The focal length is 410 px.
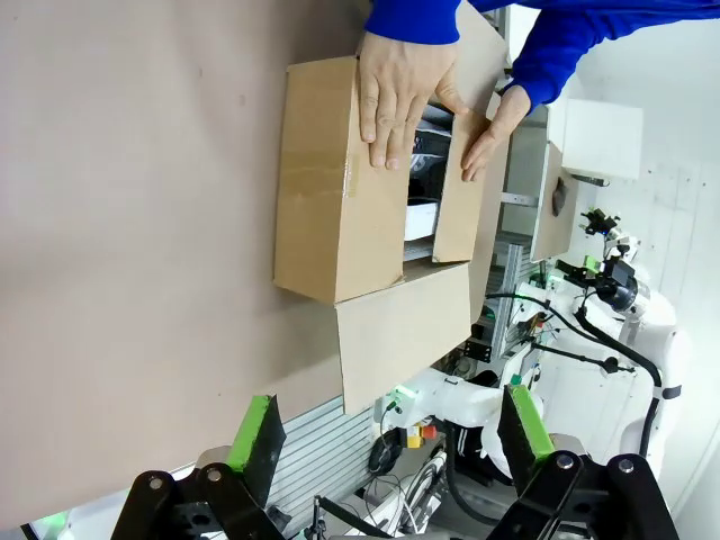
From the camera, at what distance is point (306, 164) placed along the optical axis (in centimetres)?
40.8

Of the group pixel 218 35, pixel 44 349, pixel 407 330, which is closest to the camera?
pixel 44 349

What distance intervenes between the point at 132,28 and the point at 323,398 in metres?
0.549

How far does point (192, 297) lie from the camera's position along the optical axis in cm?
39.1

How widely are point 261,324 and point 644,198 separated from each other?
324.9 centimetres

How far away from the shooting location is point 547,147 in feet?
5.639

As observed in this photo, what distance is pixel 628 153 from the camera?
1.747 meters

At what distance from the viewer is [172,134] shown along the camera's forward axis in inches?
13.07

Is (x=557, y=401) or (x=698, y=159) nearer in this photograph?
(x=698, y=159)

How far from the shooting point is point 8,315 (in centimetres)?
24.1

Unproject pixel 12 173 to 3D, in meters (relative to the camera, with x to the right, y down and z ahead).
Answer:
(-0.267, -0.079, 0.225)

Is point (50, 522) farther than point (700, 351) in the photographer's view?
No

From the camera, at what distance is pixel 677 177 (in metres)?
2.419

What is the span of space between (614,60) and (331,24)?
116.92 inches

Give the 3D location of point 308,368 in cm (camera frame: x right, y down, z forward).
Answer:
(-7.2, 13.0, 56.3)

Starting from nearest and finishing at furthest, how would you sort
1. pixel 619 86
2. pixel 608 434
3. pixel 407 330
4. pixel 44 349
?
pixel 44 349
pixel 407 330
pixel 619 86
pixel 608 434

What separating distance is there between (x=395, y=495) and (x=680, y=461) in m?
3.455

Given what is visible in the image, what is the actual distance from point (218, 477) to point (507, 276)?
1945 millimetres

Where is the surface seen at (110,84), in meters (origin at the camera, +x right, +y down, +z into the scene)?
(-0.209, -0.160, 0.271)

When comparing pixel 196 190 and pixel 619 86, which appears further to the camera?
pixel 619 86

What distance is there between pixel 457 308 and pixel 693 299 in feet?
10.249

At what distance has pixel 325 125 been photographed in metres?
0.384

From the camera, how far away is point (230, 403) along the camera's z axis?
45.9 cm
